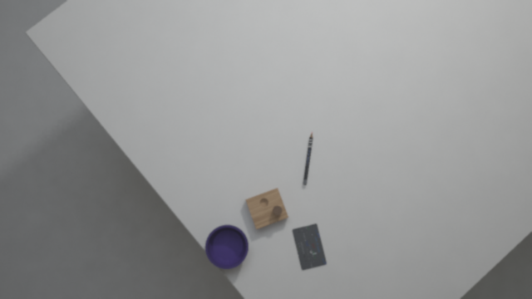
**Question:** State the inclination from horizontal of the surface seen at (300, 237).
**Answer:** approximately 0 degrees

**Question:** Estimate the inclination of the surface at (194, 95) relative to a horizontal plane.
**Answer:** approximately 0 degrees

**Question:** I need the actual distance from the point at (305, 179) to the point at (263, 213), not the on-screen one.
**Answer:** approximately 111 millimetres

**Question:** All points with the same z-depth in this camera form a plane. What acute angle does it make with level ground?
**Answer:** approximately 7 degrees

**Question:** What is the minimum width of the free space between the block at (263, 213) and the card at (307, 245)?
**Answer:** approximately 27 millimetres

